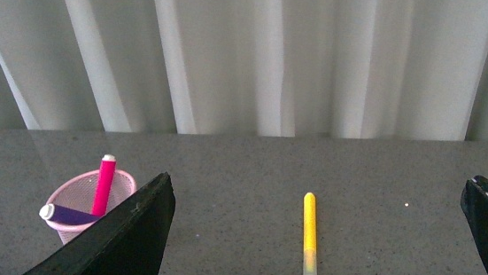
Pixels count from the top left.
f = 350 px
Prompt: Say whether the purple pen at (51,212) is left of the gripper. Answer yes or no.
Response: yes

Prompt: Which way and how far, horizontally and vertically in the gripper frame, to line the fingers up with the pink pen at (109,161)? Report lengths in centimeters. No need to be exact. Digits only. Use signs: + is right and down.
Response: -20, 18

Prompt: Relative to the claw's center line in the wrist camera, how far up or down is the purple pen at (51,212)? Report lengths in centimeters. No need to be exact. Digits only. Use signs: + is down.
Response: 18

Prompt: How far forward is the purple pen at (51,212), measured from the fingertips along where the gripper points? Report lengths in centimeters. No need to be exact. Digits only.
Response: 16

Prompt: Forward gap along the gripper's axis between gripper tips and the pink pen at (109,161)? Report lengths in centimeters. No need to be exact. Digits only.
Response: 23

